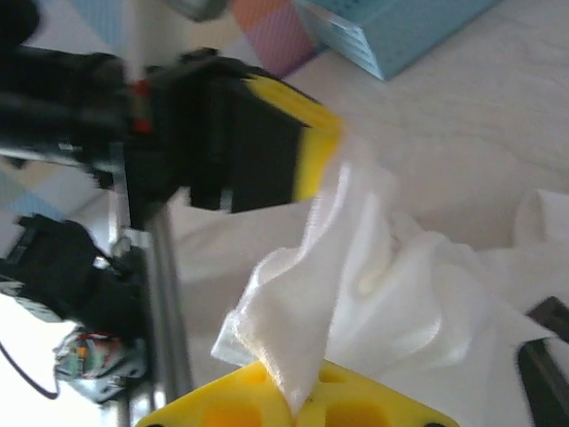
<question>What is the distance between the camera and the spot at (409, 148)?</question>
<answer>41.4 cm</answer>
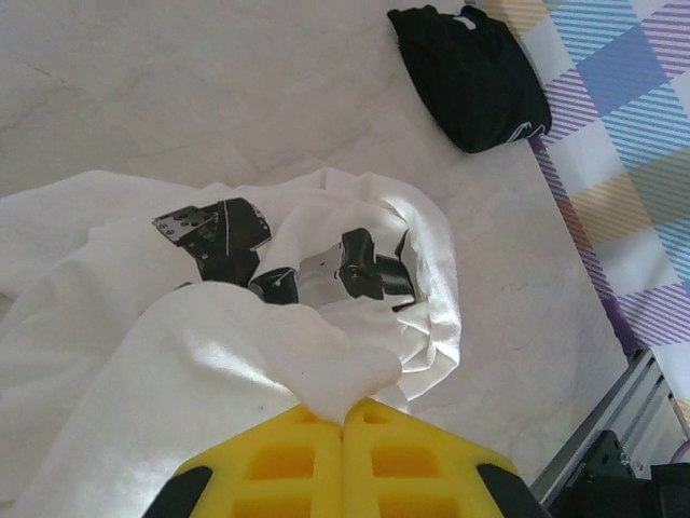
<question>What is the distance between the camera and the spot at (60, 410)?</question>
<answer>19.4 cm</answer>
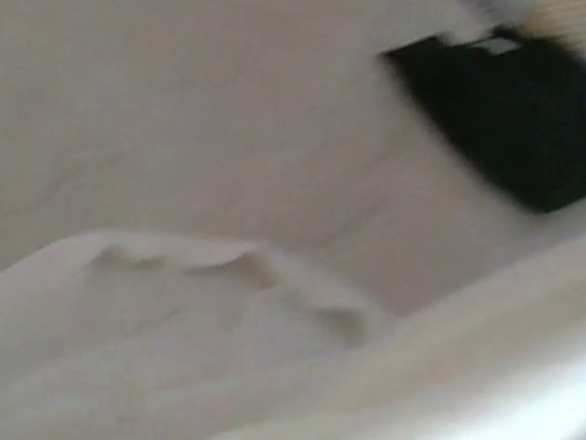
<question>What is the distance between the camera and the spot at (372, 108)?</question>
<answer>59.7 cm</answer>
